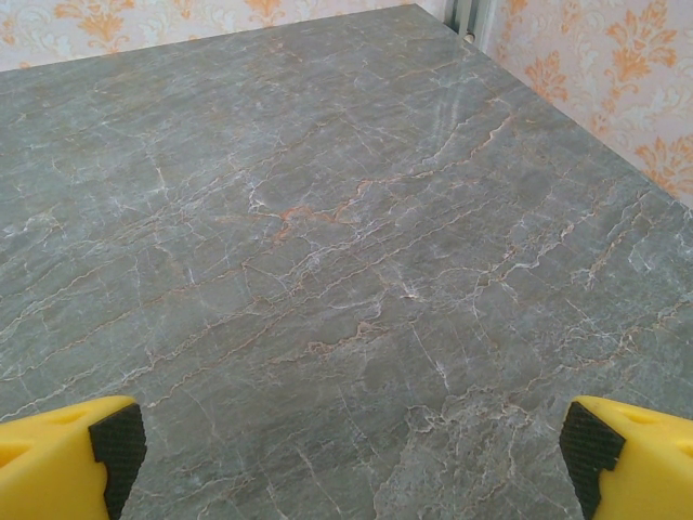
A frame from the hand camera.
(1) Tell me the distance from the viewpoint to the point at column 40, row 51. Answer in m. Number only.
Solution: 0.357
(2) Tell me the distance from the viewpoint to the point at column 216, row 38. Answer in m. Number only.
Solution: 0.390
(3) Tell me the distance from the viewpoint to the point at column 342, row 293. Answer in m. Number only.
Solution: 0.199
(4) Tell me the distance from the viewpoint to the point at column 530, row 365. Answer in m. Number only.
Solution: 0.173
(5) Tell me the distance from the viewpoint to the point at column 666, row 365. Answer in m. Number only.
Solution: 0.171
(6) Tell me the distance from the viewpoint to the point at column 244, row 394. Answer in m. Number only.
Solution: 0.167
